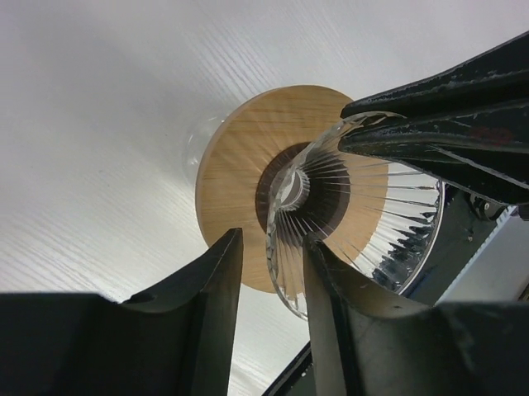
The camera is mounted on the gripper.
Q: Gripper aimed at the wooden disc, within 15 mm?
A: No.
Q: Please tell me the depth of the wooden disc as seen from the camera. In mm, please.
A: 166 mm.
